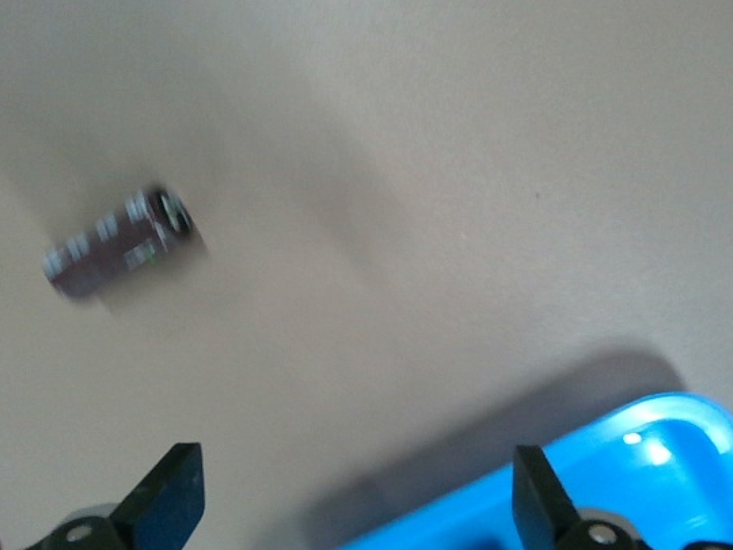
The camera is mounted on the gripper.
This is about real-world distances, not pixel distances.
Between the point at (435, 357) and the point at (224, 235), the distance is 12.2 cm.
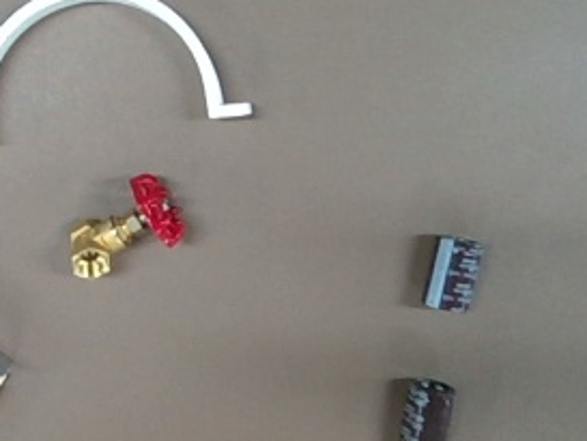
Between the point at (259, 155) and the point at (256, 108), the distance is 3.1 cm.
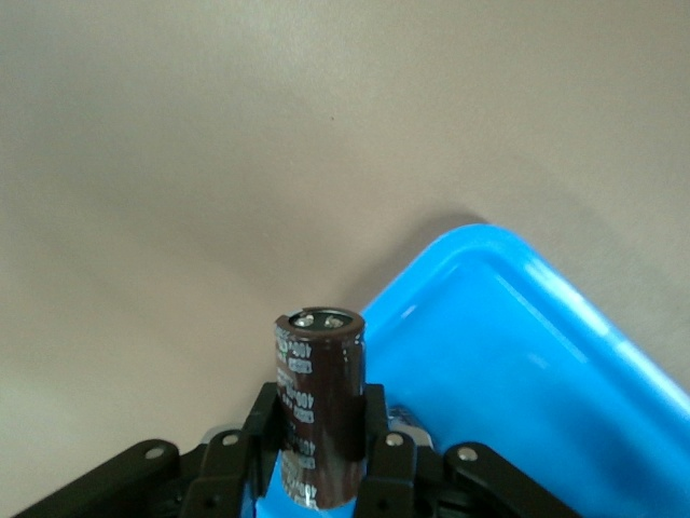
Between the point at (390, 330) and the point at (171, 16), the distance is 25.9 cm.
